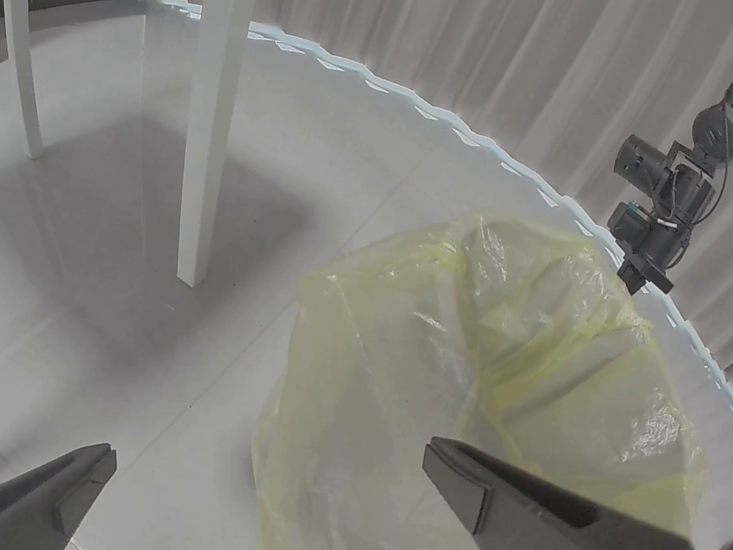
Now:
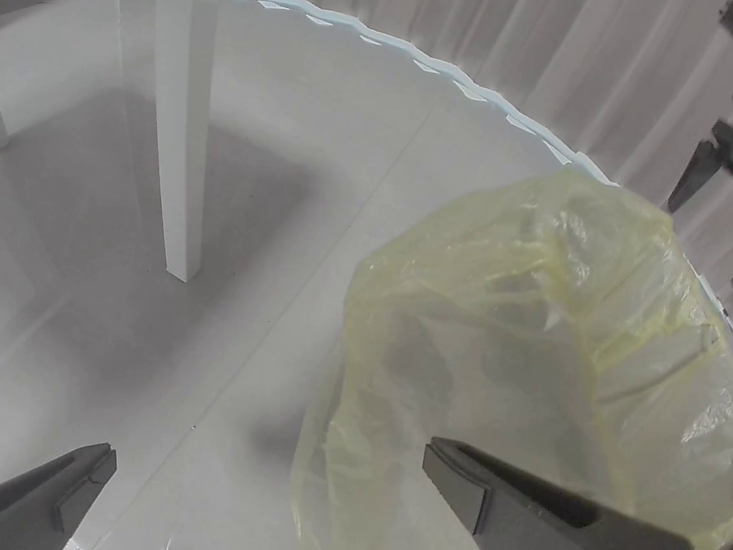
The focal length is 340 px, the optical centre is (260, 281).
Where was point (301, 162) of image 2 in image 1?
[300, 194]
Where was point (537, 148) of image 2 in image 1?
[527, 193]
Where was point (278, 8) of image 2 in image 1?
[293, 51]
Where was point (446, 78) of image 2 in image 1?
[444, 125]
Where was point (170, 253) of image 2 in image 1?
[182, 262]
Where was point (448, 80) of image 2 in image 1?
[447, 126]
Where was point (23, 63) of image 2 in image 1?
[56, 81]
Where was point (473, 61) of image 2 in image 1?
[471, 109]
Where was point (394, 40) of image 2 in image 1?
[398, 88]
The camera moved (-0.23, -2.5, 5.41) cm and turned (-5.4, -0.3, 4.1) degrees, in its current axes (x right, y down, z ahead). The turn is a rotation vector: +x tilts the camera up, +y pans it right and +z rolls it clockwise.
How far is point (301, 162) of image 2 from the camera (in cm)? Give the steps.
Same point in image 1: (300, 194)
Lens distortion: small
Corrected for the turn = (300, 194) rotated by (5.4, 0.3, -4.1) degrees = (295, 156)
Shift in x = 295 − 301 = -6 px, too small to triangulate
Estimated depth ≈ 49.0 cm
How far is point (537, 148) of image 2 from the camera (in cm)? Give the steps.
Same point in image 1: (527, 193)
Lens distortion: too large to triangulate
Estimated depth ≈ 81.4 cm
